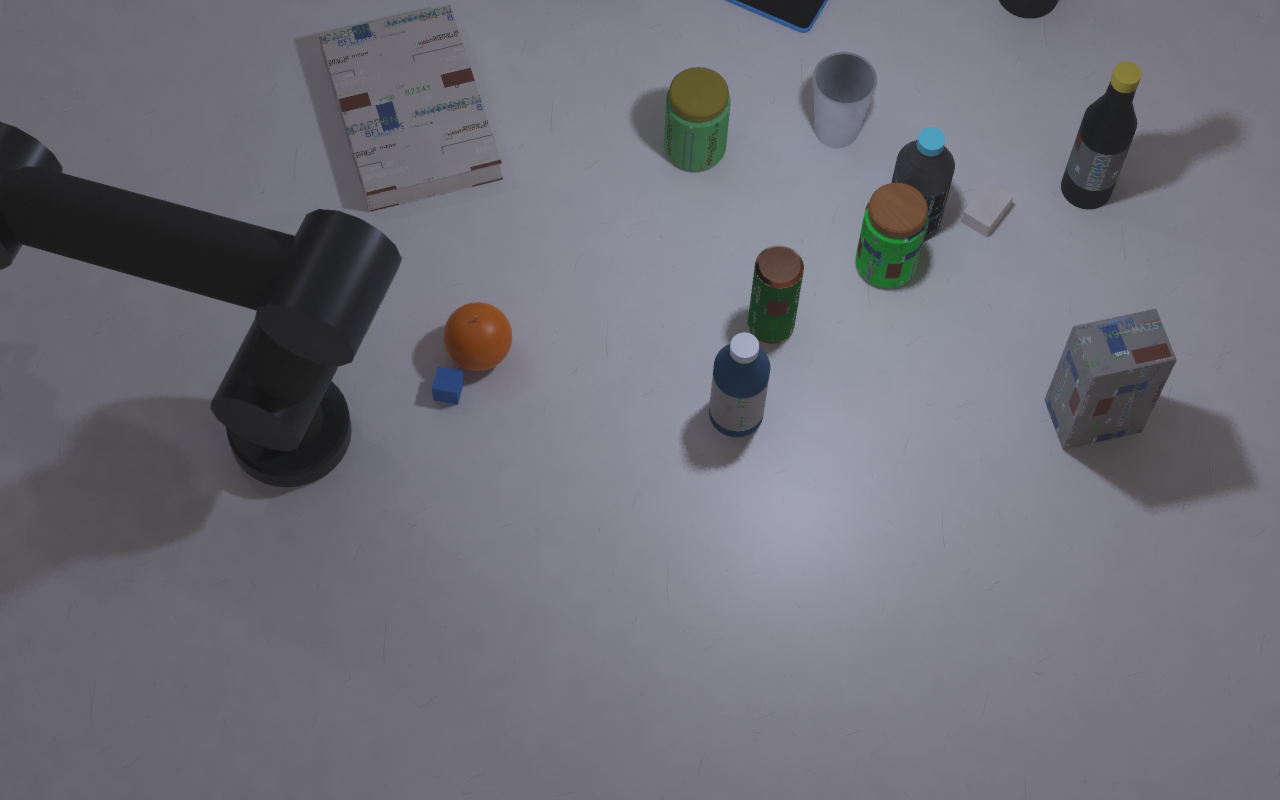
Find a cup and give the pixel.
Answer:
(841, 97)

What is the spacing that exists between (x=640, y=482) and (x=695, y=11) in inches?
24.99

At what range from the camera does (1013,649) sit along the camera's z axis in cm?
241.3

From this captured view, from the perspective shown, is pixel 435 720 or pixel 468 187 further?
pixel 468 187

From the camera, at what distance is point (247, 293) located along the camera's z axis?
2155 mm

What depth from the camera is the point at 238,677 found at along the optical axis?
2.38 meters

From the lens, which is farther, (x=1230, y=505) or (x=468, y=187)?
(x=468, y=187)

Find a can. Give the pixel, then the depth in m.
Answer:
(775, 294), 2.470 m

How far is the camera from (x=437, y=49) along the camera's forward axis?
270.4 centimetres

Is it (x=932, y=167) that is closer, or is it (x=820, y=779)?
(x=820, y=779)

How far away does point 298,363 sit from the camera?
2245 millimetres

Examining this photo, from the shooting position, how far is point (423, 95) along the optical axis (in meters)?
2.67

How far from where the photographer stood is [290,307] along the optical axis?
82.62 inches

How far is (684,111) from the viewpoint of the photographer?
8.453 ft

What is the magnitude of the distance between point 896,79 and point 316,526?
881mm

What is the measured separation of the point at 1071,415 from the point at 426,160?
786mm

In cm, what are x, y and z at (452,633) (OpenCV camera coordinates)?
(-19.7, 24.6, 240.8)

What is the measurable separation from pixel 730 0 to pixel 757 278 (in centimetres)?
47.4

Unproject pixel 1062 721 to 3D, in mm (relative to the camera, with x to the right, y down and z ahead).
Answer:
(439, 334, 2378)
